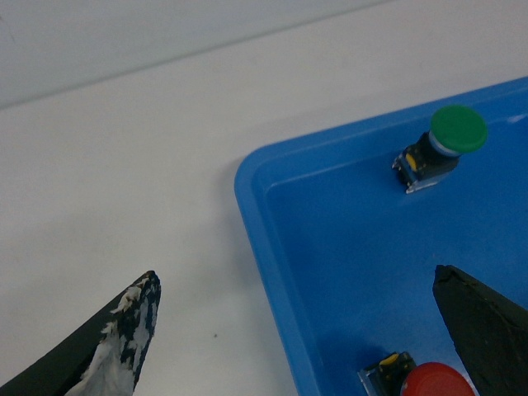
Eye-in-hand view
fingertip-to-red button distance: 12.1 cm
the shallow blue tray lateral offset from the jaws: 5.4 cm to the right
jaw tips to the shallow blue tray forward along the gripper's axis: 13.8 cm
